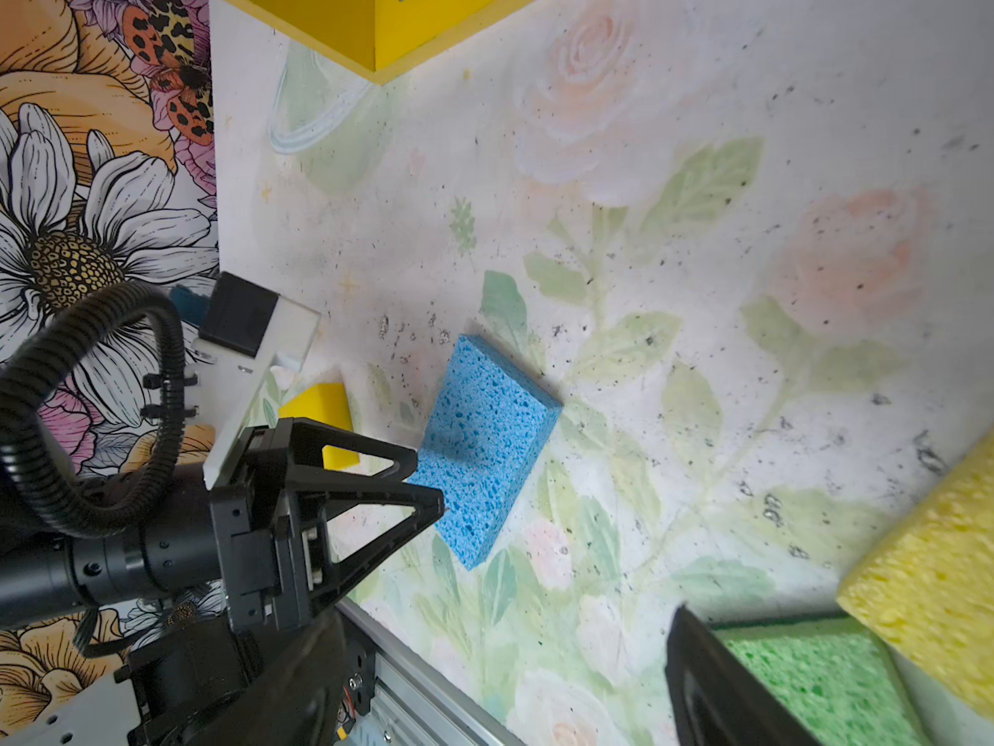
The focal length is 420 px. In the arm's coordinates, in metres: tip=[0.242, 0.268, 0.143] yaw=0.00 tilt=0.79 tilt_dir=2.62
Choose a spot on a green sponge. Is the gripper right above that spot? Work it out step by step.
Green sponge: pixel (825, 666)
Spot straight below the gripper: (685, 485)
Error right in the picture ≈ 0.056 m
Error up in the picture ≈ -0.047 m
Picture right, in the arm's axes = (cos(yaw), sin(yaw)) = (cos(0.00), sin(0.00)) = (1.000, 0.000)
Picture up, in the arm's axes = (-sin(yaw), cos(yaw)) = (0.000, 1.000)
Move = error right * picture right + error up * picture up = 0.056 * (1.000, 0.000) + (-0.047) * (0.000, 1.000) = (0.056, -0.047) m
Goal = tip + move = (0.242, 0.268) + (0.056, -0.047) = (0.298, 0.221) m
Distance to move = sqrt(0.056^2 + (-0.047)^2) = 0.073 m
Lined up (within 0.02 m)? 0.073 >= 0.02, so no
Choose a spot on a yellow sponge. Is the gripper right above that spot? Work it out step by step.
Yellow sponge: pixel (983, 588)
Spot straight below the gripper: (685, 485)
Error right in the picture ≈ 0.091 m
Error up in the picture ≈ -0.008 m
Picture right, in the arm's axes = (cos(yaw), sin(yaw)) = (cos(0.00), sin(0.00)) = (1.000, 0.000)
Picture up, in the arm's axes = (-sin(yaw), cos(yaw)) = (0.000, 1.000)
Move = error right * picture right + error up * picture up = 0.091 * (1.000, 0.000) + (-0.008) * (0.000, 1.000) = (0.091, -0.008) m
Goal = tip + move = (0.242, 0.268) + (0.091, -0.008) = (0.333, 0.260) m
Distance to move = sqrt(0.091^2 + (-0.008)^2) = 0.091 m
Lined up (within 0.02 m)? 0.091 >= 0.02, so no
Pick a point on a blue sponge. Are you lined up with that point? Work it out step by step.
Blue sponge: pixel (493, 420)
Spot straight below the gripper: (685, 485)
Error right in the picture ≈ -0.102 m
Error up in the picture ≈ 0.020 m
Picture right, in the arm's axes = (cos(yaw), sin(yaw)) = (cos(0.00), sin(0.00)) = (1.000, 0.000)
Picture up, in the arm's axes = (-sin(yaw), cos(yaw)) = (0.000, 1.000)
Move = error right * picture right + error up * picture up = -0.102 * (1.000, 0.000) + 0.020 * (0.000, 1.000) = (-0.102, 0.020) m
Goal = tip + move = (0.242, 0.268) + (-0.102, 0.020) = (0.140, 0.288) m
Distance to move = sqrt((-0.102)^2 + 0.020^2) = 0.104 m
Lined up (within 0.02 m)? 0.104 >= 0.02, so no
